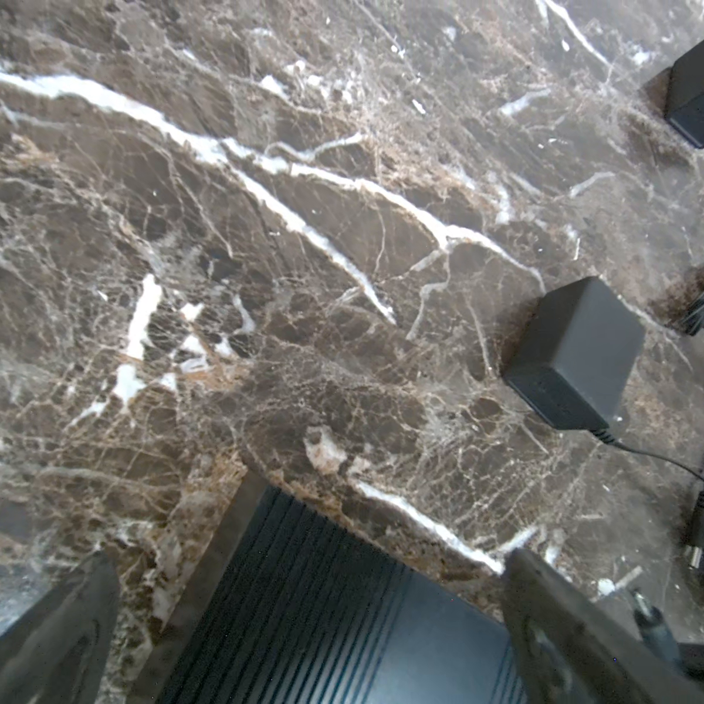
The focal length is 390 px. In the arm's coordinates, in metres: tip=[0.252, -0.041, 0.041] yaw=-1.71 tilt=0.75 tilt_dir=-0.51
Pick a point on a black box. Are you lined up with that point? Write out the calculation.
Black box: at (582, 341)
Where the gripper would land if it went straight down: (291, 566)
Error right in the image ≈ 0.115 m
Error up in the image ≈ 0.066 m
Image right, in the arm's axes = (cos(yaw), sin(yaw)) = (cos(-1.71), sin(-1.71)) = (-0.139, -0.990)
Image up, in the arm's axes = (-sin(yaw), cos(yaw)) = (0.990, -0.139)
Move = error right × image right + error up × image up = 0.115 × (-0.139, -0.990) + 0.066 × (0.990, -0.139) = (0.049, -0.123) m
Goal = tip + move = (0.252, -0.041) + (0.049, -0.123) = (0.301, -0.164) m
Length of the move = √(0.049² + (-0.123)²) = 0.132 m
Lined up (within 0.02 m)? 0.132 ≥ 0.02, so no
